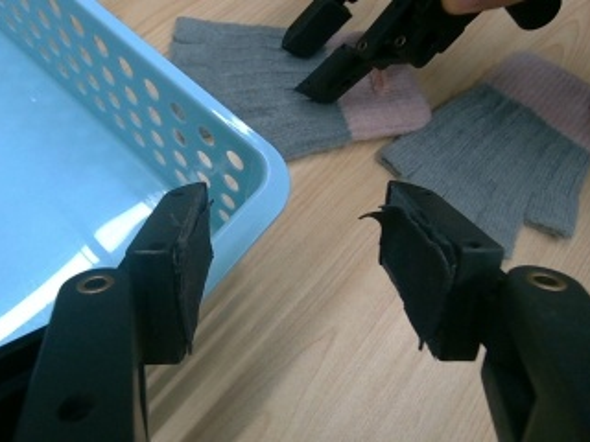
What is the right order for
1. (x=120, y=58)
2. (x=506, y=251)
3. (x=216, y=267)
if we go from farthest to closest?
(x=506, y=251) → (x=120, y=58) → (x=216, y=267)

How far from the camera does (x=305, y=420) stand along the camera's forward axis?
0.180 meters

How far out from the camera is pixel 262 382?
0.183 meters

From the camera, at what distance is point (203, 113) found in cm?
14.1

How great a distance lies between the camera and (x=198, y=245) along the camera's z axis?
0.088 m

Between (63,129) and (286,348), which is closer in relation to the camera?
(286,348)

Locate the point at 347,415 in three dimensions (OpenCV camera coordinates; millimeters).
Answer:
(24, 89, 185)

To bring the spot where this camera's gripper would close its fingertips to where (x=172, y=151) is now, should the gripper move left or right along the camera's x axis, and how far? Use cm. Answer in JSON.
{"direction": "left", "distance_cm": 5.4}

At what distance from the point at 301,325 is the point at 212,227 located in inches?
2.60

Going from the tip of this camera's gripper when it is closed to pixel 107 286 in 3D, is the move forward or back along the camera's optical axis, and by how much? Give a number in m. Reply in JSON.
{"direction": "back", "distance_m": 0.037}

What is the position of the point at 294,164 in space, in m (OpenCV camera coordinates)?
(-0.001, -0.033, 0.236)

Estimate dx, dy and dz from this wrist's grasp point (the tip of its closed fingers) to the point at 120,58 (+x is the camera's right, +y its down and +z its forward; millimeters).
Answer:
(-67, -60, 45)

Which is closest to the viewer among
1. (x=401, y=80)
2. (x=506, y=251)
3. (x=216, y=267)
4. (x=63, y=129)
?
(x=216, y=267)

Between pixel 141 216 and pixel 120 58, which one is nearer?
pixel 120 58

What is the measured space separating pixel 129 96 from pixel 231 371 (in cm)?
13.1

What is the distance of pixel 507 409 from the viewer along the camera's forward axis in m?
0.067

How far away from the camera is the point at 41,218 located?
19.3cm

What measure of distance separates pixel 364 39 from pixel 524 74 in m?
0.168

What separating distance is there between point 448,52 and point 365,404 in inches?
9.97

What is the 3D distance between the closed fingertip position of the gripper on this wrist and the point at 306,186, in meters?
0.124

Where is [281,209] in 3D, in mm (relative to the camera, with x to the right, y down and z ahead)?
(-5, -4, 129)

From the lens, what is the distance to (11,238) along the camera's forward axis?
18.6cm

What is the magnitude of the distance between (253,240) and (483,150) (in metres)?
0.200

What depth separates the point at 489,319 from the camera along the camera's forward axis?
8.0 centimetres

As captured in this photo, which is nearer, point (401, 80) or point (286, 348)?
point (286, 348)

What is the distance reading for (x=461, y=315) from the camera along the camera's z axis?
0.081m

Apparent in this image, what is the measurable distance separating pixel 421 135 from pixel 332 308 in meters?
0.129
